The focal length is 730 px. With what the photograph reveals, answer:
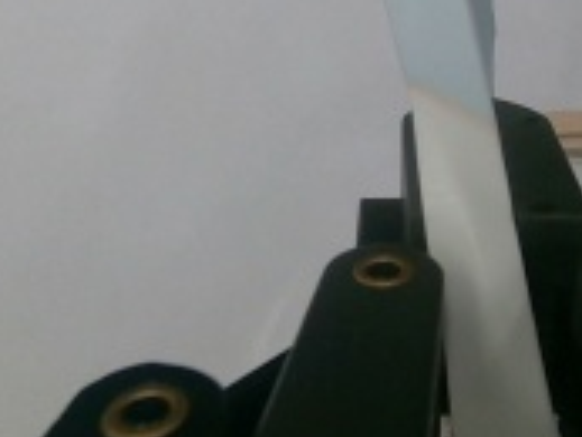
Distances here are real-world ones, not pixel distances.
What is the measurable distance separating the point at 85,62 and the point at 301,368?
0.227m

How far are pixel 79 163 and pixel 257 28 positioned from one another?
78 millimetres

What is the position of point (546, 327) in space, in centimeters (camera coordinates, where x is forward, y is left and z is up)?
(8.5, -3.1, -1.3)

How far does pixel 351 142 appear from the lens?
0.251 metres

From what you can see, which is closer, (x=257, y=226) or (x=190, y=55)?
(x=257, y=226)

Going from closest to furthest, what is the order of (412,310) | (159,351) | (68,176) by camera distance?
(412,310)
(159,351)
(68,176)

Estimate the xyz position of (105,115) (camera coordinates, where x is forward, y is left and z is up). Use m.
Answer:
(0.262, 0.062, 0.036)

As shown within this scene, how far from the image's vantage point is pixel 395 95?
25.6 centimetres

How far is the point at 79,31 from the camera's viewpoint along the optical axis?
0.274 m

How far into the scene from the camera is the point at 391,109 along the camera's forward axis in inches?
10.00

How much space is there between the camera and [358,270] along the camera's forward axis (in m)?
0.080

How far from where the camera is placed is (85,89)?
0.875 ft

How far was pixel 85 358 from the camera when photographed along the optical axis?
0.774ft

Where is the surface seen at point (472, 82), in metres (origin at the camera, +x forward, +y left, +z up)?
(0.096, -0.025, 0.019)

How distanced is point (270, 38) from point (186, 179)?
61 mm

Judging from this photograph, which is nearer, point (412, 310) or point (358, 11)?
point (412, 310)

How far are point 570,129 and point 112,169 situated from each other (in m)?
0.159

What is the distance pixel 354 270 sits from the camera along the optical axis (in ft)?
0.261

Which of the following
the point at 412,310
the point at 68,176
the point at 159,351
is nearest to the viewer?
the point at 412,310

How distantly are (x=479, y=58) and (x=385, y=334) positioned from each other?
4.6 cm

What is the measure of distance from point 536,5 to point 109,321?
0.188 m

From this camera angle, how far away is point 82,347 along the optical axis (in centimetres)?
23.7
